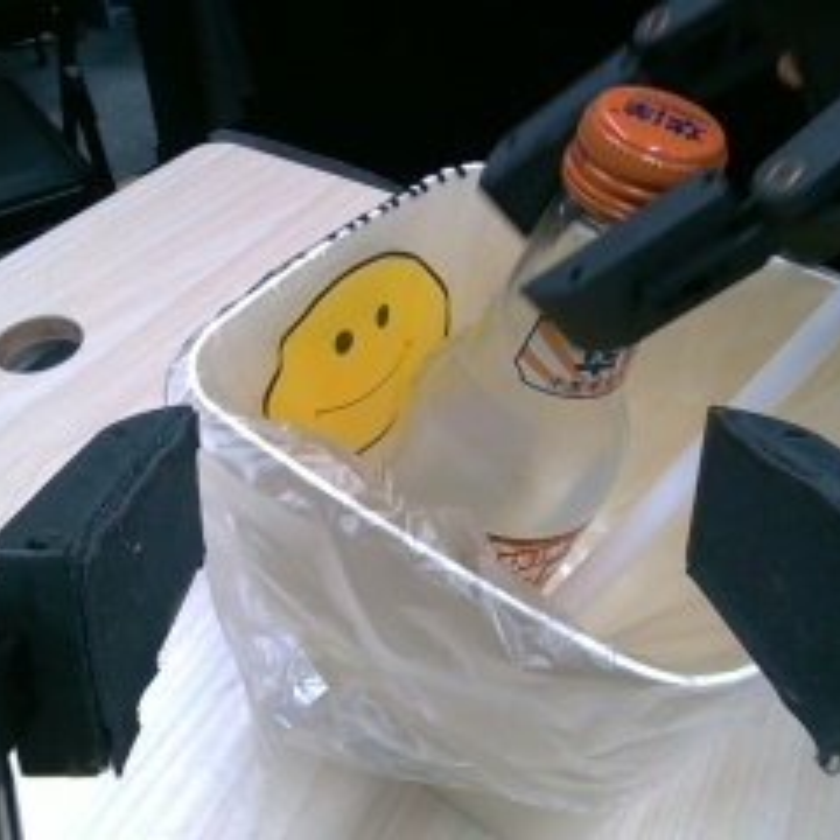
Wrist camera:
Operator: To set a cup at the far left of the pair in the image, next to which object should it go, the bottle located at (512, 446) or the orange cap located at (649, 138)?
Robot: the bottle
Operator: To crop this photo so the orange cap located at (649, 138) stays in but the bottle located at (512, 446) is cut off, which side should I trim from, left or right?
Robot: left
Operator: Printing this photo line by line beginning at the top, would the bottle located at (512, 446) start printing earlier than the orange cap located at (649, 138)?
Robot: no
